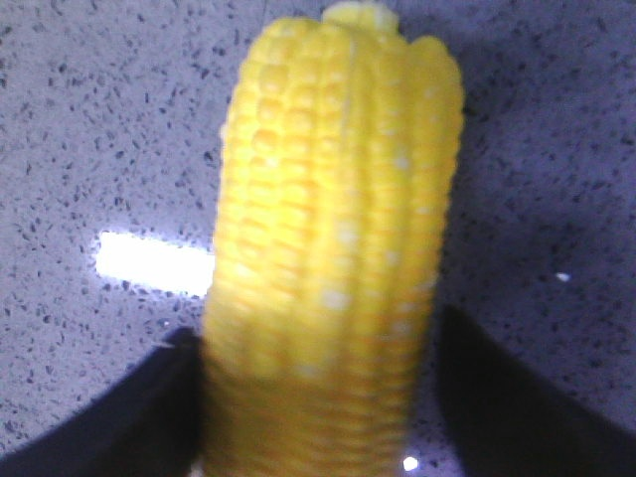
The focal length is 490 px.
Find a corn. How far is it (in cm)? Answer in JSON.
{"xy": [338, 229], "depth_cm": 9.3}
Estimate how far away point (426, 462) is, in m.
0.090
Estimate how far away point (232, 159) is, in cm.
10.3
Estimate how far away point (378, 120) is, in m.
0.091
